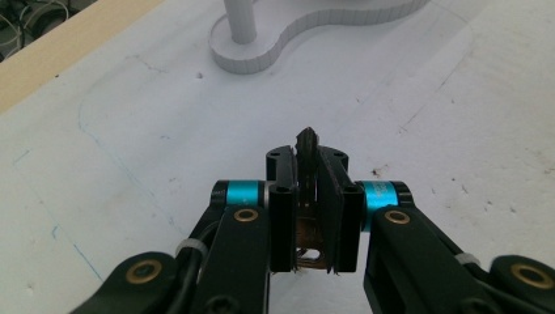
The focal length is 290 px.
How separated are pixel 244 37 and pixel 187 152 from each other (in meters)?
0.099

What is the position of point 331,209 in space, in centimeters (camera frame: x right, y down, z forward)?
(1.6, 1.6, 8.5)

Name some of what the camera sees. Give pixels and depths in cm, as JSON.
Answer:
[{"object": "thin dark tag", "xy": [305, 148], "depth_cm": 12.4}]

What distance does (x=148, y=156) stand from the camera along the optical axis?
0.205 m

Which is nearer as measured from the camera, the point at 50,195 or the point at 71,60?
the point at 50,195

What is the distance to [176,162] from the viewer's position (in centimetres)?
20.3

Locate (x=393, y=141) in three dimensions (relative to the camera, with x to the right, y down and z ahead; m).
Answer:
(0.082, -0.011, 0.202)

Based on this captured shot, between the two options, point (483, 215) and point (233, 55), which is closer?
point (483, 215)

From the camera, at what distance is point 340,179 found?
86 millimetres

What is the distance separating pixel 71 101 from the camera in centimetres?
22.7

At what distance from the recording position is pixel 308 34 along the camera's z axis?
243mm

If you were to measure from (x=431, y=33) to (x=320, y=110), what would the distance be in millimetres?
123

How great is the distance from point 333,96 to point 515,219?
144 mm

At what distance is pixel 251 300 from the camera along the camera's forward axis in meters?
0.047

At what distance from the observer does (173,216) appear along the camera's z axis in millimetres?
188

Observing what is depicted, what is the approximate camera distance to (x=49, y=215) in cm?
19.2

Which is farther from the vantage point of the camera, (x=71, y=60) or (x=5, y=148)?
(x=71, y=60)

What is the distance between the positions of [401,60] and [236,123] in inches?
5.59
